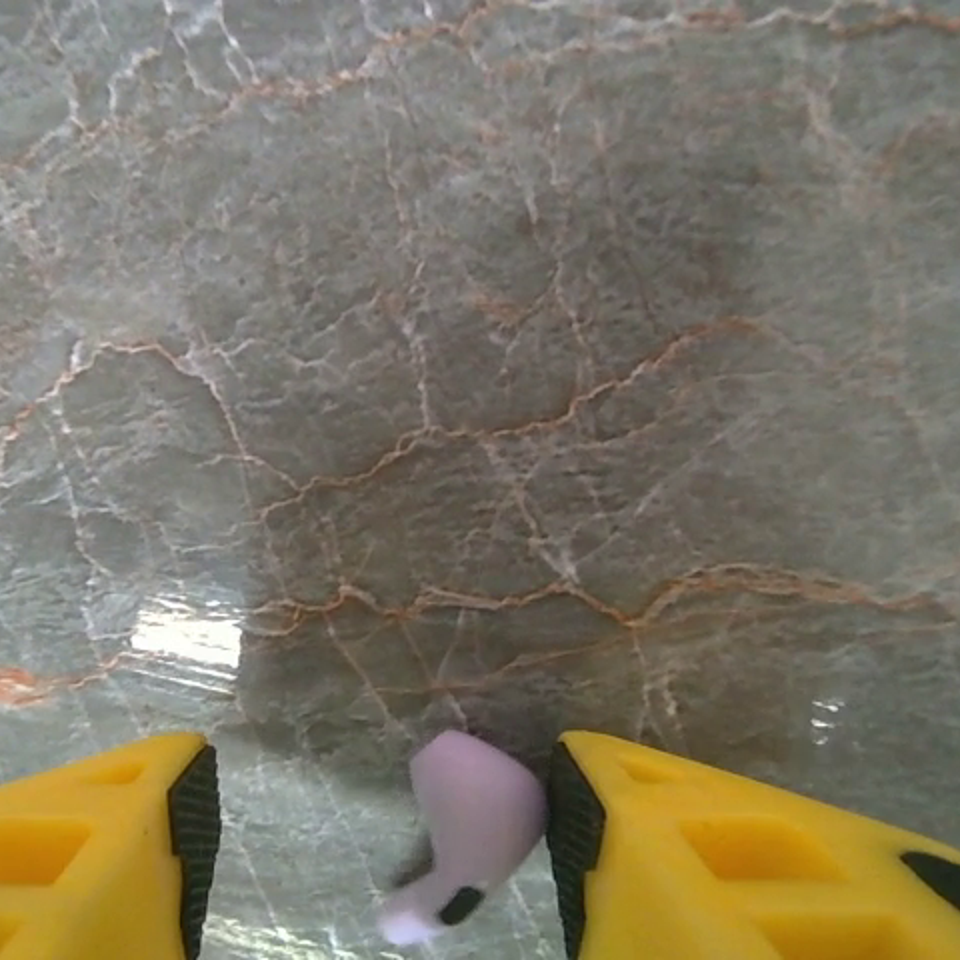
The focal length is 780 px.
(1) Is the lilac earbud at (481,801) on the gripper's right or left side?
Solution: Right.
